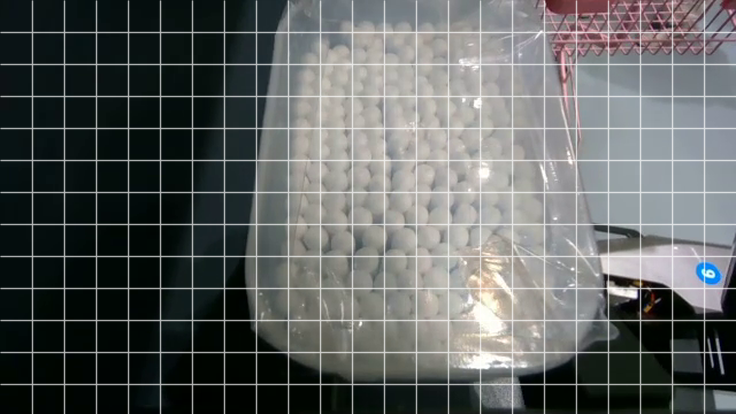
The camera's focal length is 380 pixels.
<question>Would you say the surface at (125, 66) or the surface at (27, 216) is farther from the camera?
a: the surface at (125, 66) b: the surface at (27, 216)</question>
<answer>a</answer>
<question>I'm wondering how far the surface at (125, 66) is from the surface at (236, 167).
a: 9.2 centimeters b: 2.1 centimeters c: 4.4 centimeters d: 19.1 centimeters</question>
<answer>a</answer>
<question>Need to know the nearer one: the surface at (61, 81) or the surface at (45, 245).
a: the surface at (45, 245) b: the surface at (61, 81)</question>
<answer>a</answer>
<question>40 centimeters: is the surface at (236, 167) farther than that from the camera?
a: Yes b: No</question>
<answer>b</answer>
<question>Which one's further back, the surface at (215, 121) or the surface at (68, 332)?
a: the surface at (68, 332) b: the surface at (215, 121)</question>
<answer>b</answer>
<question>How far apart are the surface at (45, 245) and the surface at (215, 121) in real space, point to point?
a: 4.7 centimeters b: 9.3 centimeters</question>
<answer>b</answer>
